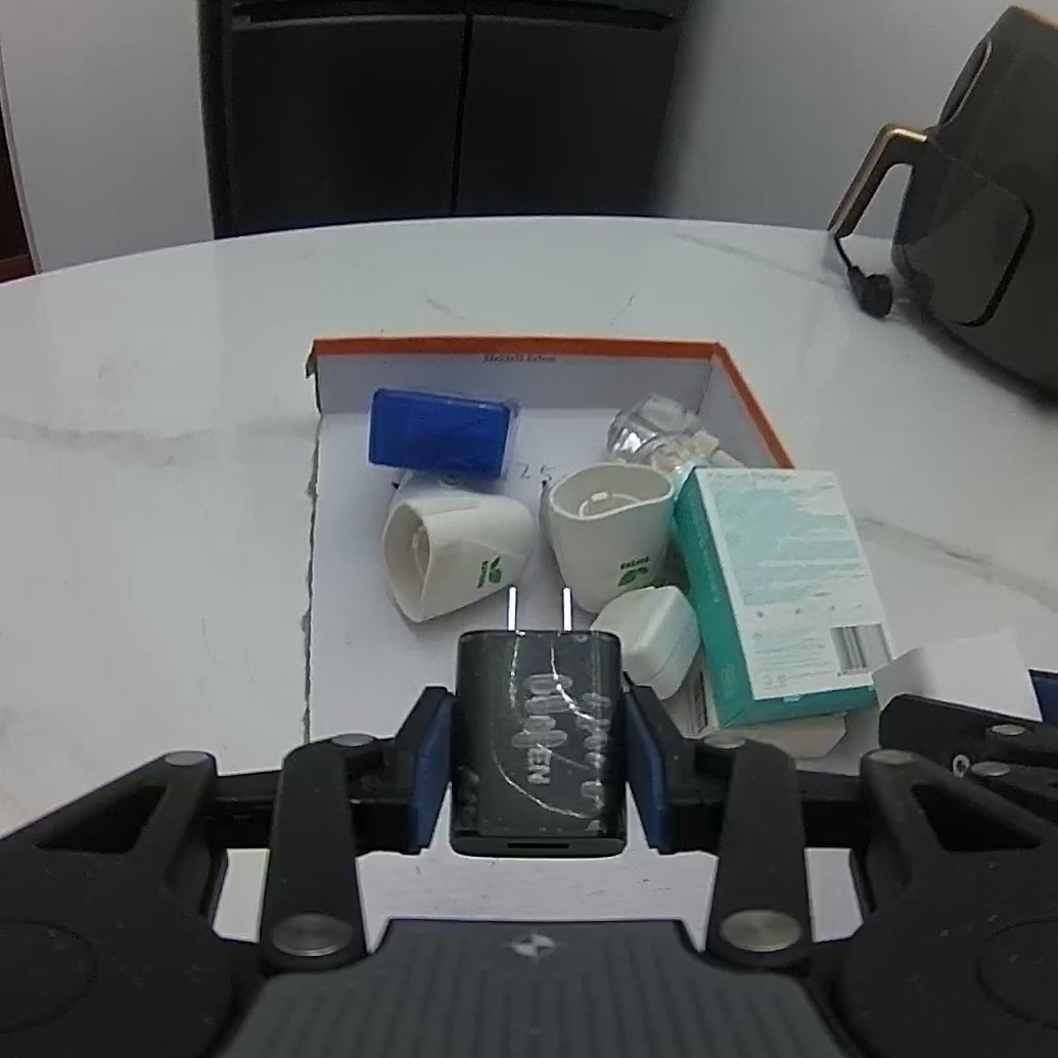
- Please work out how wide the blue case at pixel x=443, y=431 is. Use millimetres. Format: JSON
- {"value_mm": 33}
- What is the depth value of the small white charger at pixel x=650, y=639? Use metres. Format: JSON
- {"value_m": 0.280}
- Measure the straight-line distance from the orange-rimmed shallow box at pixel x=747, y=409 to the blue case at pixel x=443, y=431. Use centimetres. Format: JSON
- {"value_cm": 17.2}
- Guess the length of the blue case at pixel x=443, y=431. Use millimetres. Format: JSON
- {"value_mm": 59}
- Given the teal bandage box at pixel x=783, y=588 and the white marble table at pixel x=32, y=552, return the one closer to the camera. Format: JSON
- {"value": "teal bandage box"}
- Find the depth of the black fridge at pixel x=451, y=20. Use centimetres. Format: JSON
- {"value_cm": 107.0}
